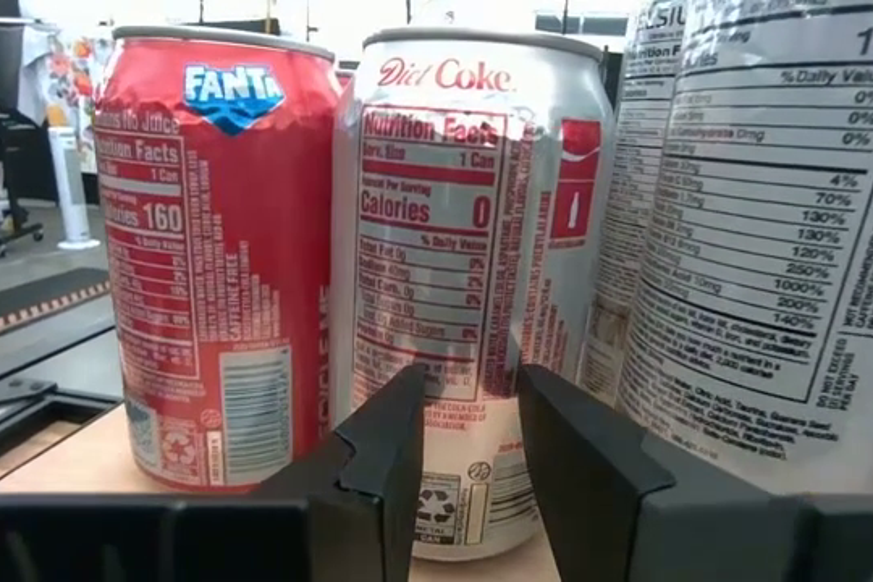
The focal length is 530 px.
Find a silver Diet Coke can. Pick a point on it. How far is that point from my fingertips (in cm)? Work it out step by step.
Where the fingertips would meet: at (480, 383), depth: about 10.9 cm
Silver Diet Coke can: at (464, 243), depth: about 10.2 cm
Ahead = object depth - fingertip depth = 10.2 - 10.9 = -0.7 cm
Right of the fingertips: about -0.4 cm
Down from the fingertips: about -2.8 cm
Distance = sqrt(ahead^2 + right^2 + down^2) = sqrt((-0.7)^2 + (-0.4)^2 + (-2.8)^2) = 2.9 cm
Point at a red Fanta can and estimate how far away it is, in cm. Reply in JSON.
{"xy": [222, 257], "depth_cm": 12.4}
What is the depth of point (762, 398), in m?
0.090
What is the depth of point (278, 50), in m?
0.121
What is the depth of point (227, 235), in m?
0.122
